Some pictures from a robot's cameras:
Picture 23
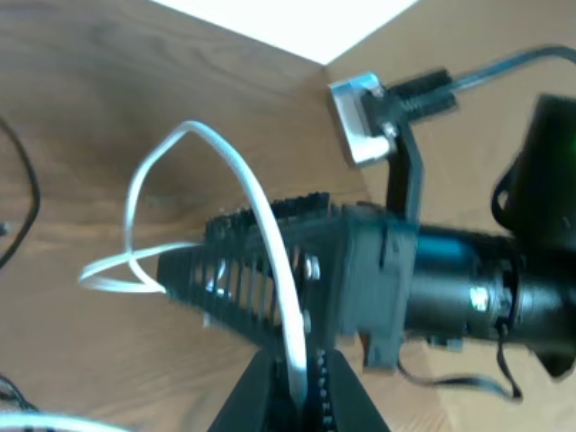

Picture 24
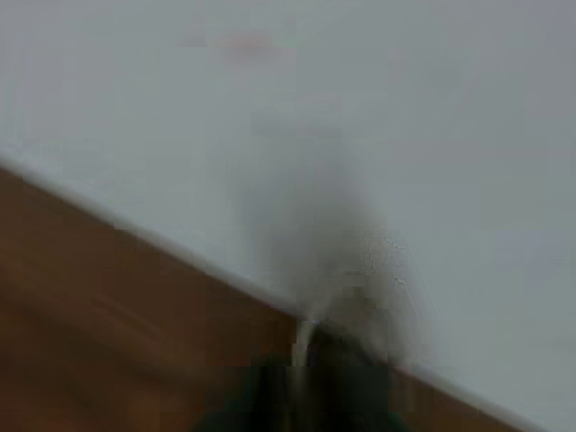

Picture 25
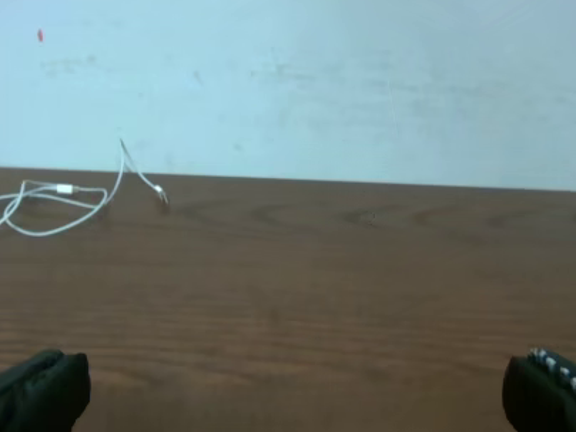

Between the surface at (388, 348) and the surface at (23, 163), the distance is 51.0 cm.
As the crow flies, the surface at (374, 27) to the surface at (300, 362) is 41.5 cm.
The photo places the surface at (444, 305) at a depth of 43.8 cm.
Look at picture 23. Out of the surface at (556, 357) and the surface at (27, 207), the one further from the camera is the surface at (27, 207).
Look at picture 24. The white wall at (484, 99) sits 18.8 cm from the camera.
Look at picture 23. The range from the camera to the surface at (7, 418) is 36.5 cm.
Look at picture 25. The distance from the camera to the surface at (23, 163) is 60.2 cm.
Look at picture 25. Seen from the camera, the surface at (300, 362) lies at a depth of 36.0 cm.
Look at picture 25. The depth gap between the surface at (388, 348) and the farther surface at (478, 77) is 22.7 cm.
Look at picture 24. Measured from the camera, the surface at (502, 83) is 18.1 cm away.
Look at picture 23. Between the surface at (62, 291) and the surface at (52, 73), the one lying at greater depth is the surface at (52, 73).
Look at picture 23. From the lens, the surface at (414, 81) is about 21.4 cm away.
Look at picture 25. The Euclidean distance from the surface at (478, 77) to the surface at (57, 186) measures 55.5 cm.
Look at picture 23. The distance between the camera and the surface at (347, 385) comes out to 7.6 cm.
